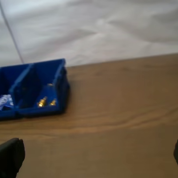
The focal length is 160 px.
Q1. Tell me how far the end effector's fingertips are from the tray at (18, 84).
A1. approximately 33.1 cm

